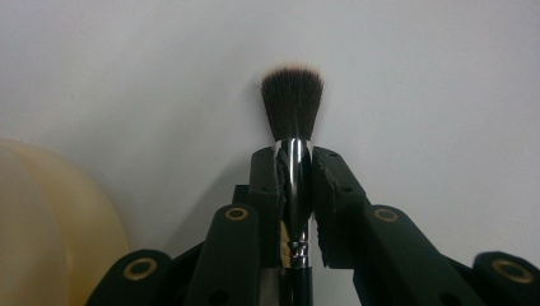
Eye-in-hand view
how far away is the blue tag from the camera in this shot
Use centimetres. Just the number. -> Blue tag not found
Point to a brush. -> x=293, y=109
